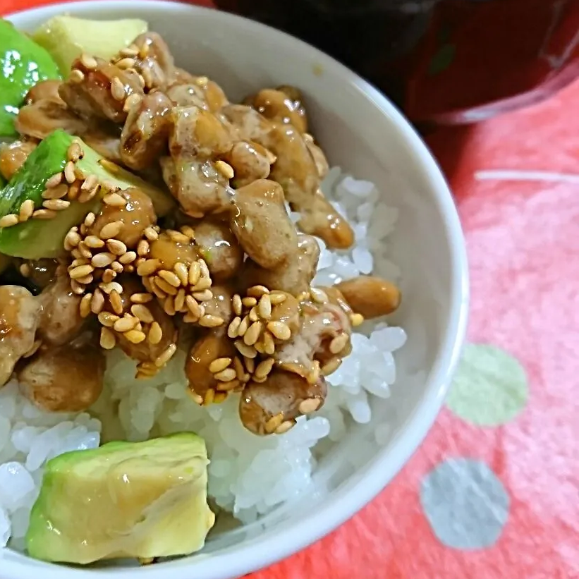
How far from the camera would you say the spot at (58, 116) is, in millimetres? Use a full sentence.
In this image, the depth of the spot at (58, 116) is roughly 265 millimetres.
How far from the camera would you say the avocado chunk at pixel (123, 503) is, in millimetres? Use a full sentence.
In this image, the depth of the avocado chunk at pixel (123, 503) is roughly 228 millimetres.
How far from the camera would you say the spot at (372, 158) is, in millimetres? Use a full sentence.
In this image, the depth of the spot at (372, 158) is roughly 287 millimetres.
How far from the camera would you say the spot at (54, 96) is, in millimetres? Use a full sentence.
In this image, the depth of the spot at (54, 96) is roughly 270 millimetres.
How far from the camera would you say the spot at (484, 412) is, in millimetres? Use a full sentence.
In this image, the depth of the spot at (484, 412) is roughly 288 millimetres.
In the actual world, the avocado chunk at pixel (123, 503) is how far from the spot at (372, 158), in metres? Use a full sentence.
The avocado chunk at pixel (123, 503) and the spot at (372, 158) are 0.100 metres apart.
